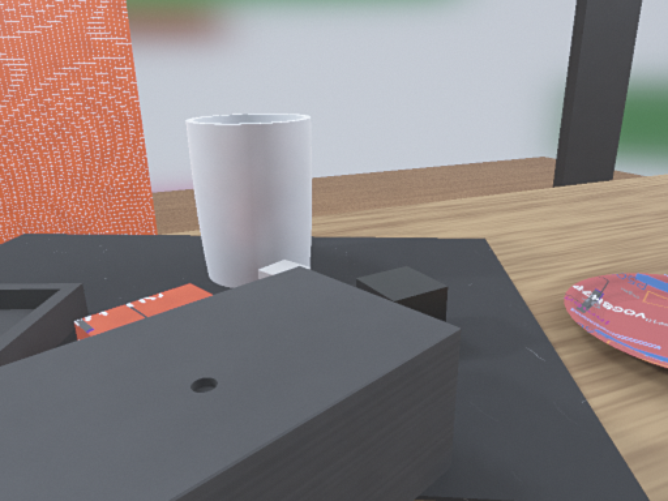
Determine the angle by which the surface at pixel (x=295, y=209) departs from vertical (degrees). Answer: 2 degrees
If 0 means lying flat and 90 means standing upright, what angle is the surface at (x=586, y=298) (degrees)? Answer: 24 degrees
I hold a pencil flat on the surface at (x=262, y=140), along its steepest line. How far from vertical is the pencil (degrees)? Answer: 0 degrees
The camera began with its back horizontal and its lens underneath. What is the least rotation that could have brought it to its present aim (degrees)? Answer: 71 degrees
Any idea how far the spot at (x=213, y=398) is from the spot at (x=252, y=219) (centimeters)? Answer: 21 cm
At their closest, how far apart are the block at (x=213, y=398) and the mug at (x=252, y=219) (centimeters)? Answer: 11 cm
